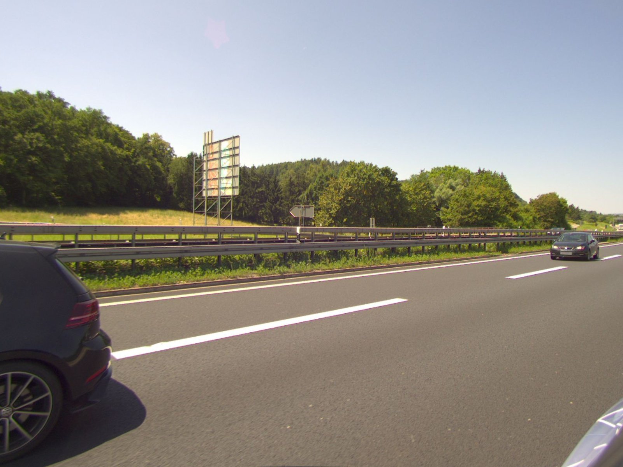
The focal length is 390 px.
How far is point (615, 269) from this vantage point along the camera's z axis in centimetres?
1500

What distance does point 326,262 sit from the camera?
1452 cm

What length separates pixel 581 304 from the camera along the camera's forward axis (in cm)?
790

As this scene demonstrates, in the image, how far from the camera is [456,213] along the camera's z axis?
72.7m

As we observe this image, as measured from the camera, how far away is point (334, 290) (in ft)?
31.7

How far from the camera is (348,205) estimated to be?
163 feet

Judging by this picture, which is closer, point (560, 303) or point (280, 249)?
point (560, 303)

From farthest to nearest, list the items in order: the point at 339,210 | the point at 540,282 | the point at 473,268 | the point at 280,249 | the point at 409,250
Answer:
the point at 339,210
the point at 409,250
the point at 473,268
the point at 280,249
the point at 540,282

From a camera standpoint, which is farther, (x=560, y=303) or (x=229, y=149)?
(x=229, y=149)

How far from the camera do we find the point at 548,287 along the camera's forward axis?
33.7 ft

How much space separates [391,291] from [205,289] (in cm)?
466

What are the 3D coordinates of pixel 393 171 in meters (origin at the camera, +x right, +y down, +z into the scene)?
(11.36, -8.31, 53.61)

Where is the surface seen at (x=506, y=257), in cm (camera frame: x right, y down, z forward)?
(1064, 126, 2146)

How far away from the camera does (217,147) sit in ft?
97.7

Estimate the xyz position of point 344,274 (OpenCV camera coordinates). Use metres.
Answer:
(1.12, 1.34, 13.17)

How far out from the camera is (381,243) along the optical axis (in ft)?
56.0

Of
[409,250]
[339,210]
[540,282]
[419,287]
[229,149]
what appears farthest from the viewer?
[339,210]

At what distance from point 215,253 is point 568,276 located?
1120 cm

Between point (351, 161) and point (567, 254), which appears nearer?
point (567, 254)

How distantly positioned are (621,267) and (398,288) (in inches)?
461

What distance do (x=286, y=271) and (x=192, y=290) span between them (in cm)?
374

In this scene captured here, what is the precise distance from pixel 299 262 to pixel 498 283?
6.27m

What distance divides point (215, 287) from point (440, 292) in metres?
5.67
